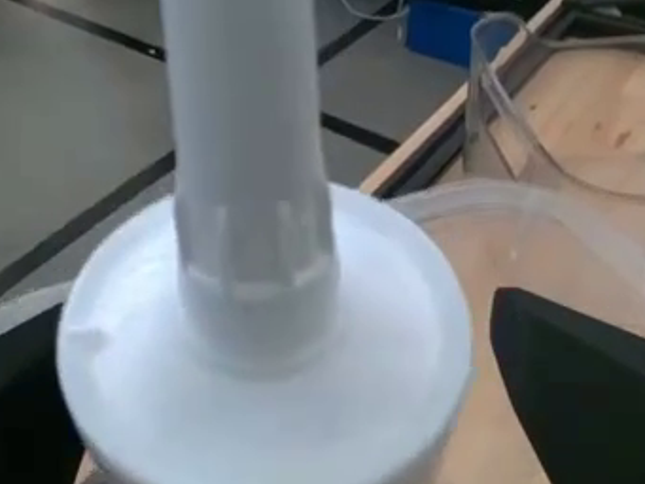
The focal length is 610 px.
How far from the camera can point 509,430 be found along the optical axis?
0.986 feet

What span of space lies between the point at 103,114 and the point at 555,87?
175.5 cm

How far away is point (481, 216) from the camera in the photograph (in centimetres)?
19.3

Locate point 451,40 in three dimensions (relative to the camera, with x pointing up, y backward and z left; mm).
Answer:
(702, -2163, -442)

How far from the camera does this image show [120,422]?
0.063 meters

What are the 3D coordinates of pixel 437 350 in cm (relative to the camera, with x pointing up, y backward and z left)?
(-1.2, -7.1, -1.3)

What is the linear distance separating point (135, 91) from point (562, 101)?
1.829m

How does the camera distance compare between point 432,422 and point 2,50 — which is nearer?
point 432,422

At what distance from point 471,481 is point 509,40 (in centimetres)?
38.7

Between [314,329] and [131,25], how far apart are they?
2631 mm

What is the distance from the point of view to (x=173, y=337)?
0.223 feet

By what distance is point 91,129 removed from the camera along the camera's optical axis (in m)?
1.910

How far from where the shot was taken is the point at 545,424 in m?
0.097

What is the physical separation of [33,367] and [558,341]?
72mm

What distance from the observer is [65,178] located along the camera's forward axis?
5.682ft

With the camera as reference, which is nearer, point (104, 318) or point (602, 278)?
point (104, 318)

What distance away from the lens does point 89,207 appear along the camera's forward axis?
1654 mm

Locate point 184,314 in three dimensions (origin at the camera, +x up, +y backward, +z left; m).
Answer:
(-0.008, -0.067, 0.015)

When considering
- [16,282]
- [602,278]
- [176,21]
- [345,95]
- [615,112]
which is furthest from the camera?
[345,95]

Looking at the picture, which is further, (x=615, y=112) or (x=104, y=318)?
(x=615, y=112)

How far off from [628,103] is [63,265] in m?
1.355

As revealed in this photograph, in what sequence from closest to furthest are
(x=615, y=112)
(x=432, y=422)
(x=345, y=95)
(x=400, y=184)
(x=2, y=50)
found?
(x=432, y=422) → (x=400, y=184) → (x=615, y=112) → (x=345, y=95) → (x=2, y=50)

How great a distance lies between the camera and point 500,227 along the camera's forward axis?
196 millimetres
